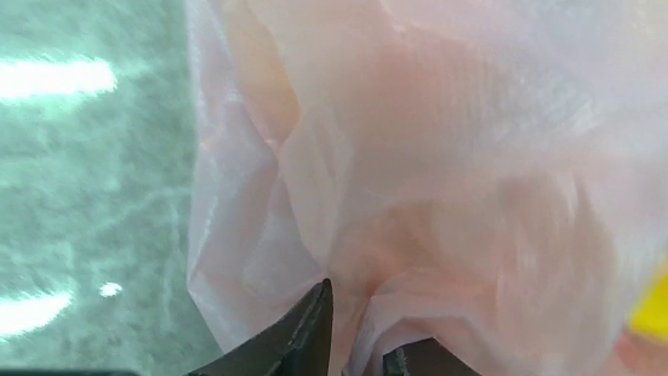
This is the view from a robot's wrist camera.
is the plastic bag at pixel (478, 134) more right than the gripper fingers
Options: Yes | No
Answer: Yes
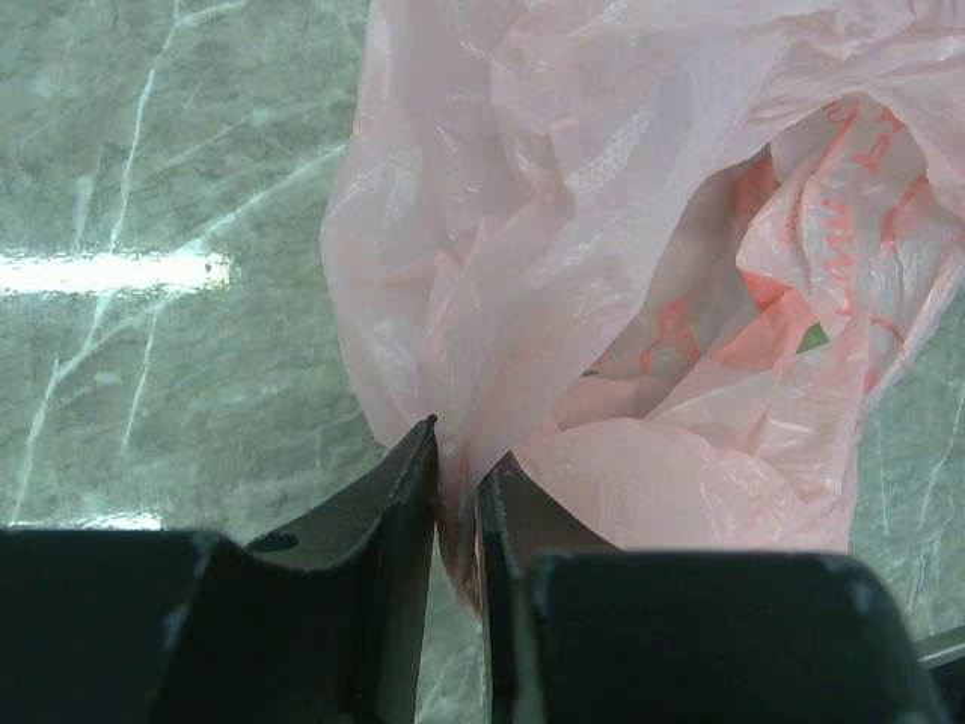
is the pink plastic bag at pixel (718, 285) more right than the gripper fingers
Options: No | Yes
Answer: Yes
